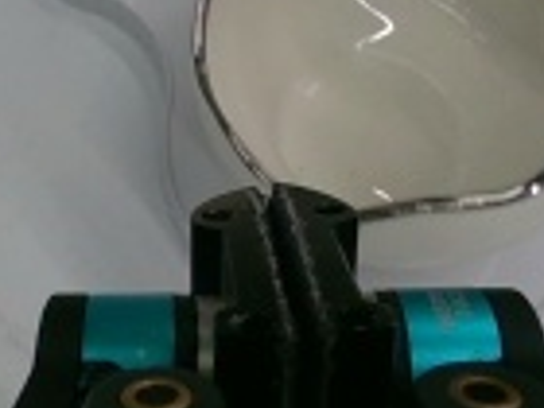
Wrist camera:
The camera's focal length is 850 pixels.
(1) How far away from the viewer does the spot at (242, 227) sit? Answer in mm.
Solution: About 117 millimeters.
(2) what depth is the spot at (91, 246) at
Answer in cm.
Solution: About 30.8 centimeters.
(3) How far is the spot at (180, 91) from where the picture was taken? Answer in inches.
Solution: About 12.8 inches.
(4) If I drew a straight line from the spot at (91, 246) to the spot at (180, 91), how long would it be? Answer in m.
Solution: About 0.069 meters.
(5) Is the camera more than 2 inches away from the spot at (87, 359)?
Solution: Yes.
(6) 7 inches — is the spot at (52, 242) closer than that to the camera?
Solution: No.
